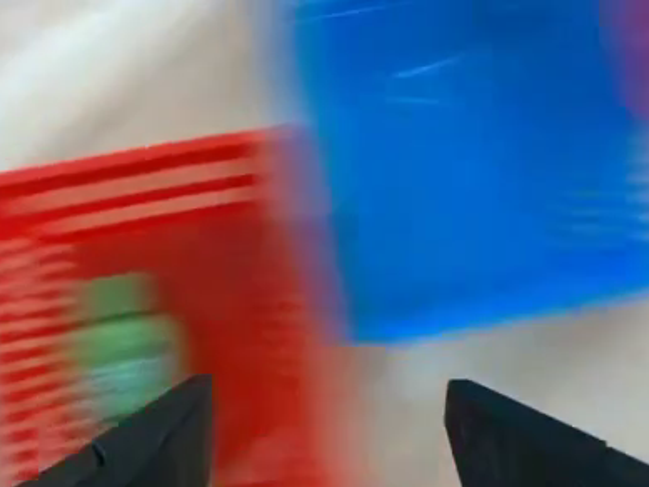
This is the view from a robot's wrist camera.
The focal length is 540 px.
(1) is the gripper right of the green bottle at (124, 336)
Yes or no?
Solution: Yes.
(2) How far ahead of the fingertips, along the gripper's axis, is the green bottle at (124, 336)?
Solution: Approx. 10 cm.
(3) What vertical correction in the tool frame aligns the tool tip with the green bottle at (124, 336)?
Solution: Down: 3 cm.
